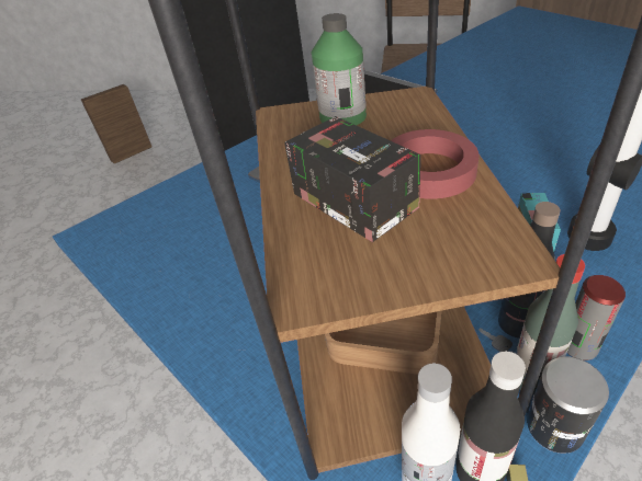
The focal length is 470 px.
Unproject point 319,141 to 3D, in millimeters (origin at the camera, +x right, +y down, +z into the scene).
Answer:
(0, -102, 491)

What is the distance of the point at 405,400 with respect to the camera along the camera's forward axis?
63.5 centimetres

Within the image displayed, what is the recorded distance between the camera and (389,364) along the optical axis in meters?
0.66

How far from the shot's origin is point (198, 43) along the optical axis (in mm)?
1971

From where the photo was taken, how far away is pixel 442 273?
0.43 metres

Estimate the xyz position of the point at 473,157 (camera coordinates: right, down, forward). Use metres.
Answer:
(0.174, -0.095, 0.520)

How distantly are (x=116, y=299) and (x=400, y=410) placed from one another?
1.731 ft

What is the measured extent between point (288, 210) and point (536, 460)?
43.4cm

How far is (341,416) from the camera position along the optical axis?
631mm

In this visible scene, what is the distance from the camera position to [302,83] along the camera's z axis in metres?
2.05

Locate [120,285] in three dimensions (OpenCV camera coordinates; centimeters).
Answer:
(-35.2, 8.0, 88.9)

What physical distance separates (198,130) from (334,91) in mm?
378

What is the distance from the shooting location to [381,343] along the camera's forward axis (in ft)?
2.31

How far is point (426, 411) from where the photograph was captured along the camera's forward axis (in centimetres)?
43.1

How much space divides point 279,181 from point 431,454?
1.114 ft

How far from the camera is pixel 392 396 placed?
642mm

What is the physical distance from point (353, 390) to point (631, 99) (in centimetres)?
50.2
